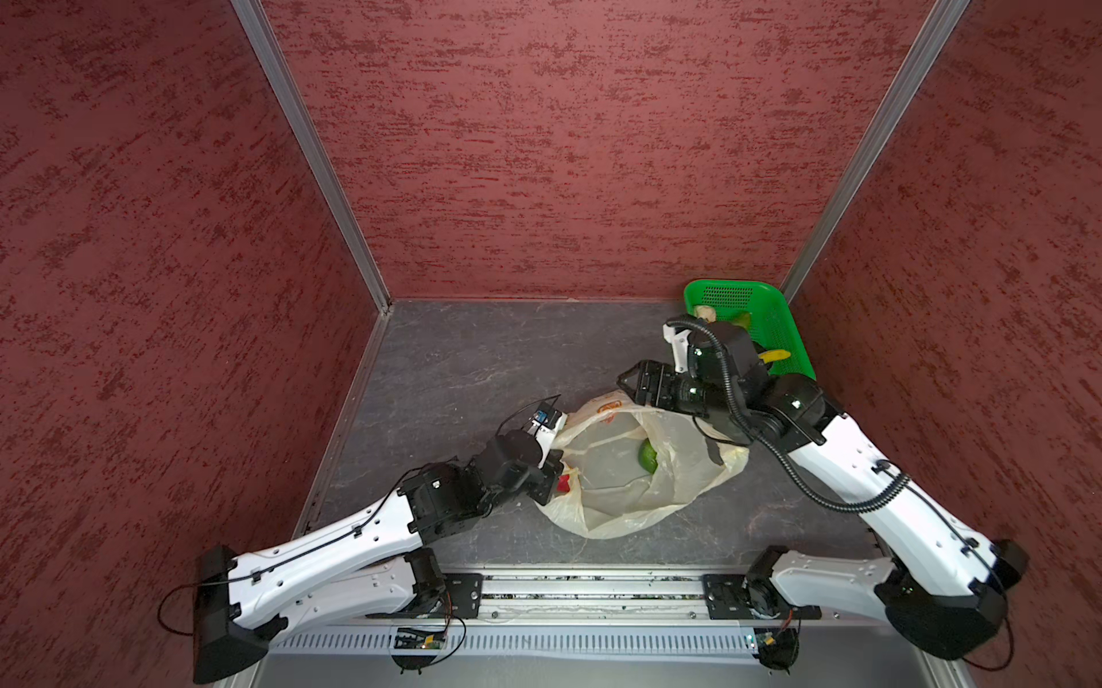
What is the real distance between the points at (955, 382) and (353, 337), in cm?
130.4
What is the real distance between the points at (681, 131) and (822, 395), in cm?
66.2
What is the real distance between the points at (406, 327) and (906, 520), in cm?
111.9
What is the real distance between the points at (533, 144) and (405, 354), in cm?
62.3
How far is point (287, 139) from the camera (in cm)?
84.8
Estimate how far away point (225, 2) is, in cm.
69.6
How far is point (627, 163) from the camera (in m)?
0.94
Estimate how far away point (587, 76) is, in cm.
79.7
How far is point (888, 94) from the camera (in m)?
0.84
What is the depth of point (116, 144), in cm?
51.9
